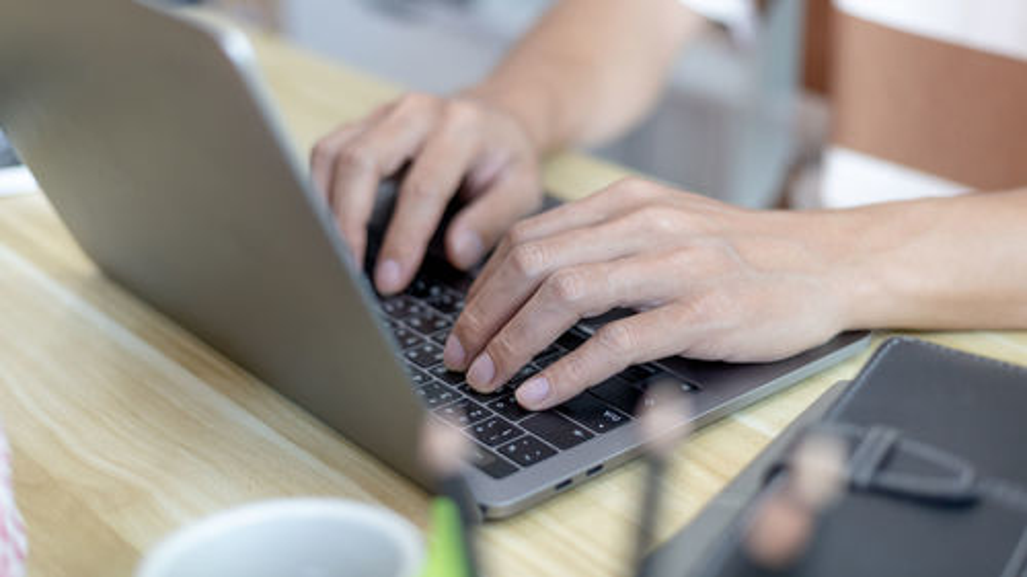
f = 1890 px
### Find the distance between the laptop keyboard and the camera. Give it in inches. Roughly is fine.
29

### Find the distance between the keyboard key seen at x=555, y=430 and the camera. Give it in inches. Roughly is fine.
28

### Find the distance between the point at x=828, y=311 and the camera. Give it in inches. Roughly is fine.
31

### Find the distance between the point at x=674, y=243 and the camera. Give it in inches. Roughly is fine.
31

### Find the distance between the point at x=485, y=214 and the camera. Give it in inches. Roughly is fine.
36

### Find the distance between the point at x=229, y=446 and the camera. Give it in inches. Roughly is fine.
29

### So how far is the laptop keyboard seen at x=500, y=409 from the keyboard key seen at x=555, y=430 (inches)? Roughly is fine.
1

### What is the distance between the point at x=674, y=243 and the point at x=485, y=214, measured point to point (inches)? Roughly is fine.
5

